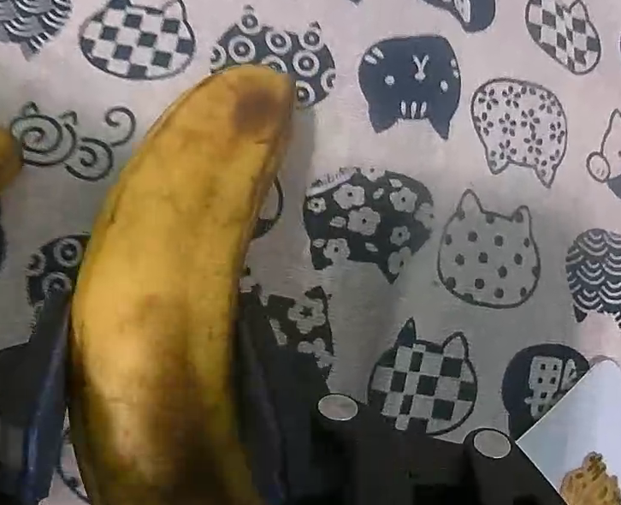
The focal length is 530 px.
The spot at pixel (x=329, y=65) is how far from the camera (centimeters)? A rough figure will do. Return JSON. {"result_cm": 17}
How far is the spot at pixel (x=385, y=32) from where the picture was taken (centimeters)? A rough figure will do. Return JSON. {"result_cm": 17}
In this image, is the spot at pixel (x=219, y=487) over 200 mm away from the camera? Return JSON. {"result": false}
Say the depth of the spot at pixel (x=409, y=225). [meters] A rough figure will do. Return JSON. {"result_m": 0.16}
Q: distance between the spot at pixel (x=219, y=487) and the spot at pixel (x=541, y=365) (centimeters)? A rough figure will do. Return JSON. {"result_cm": 12}
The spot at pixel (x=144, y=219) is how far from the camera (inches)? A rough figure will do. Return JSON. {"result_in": 4}
